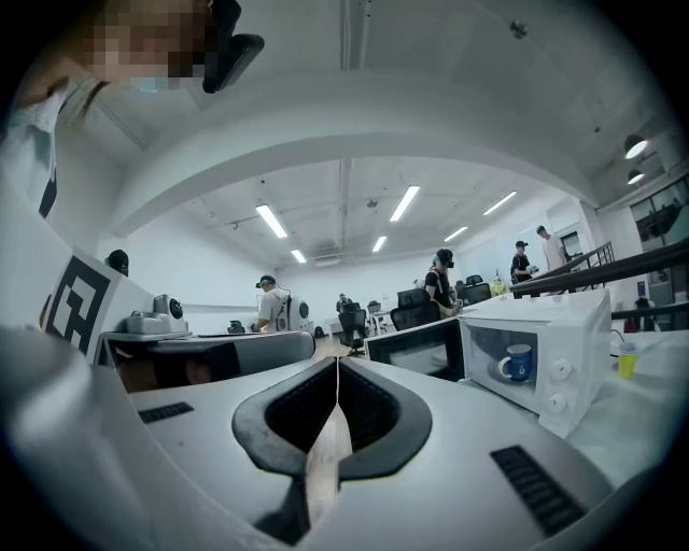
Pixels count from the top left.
dark panel pixel - column 415, row 342
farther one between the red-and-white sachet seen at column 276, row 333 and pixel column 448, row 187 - Not in this picture.
pixel column 327, row 315 distance from pixel column 369, row 286 - 1.7 meters.
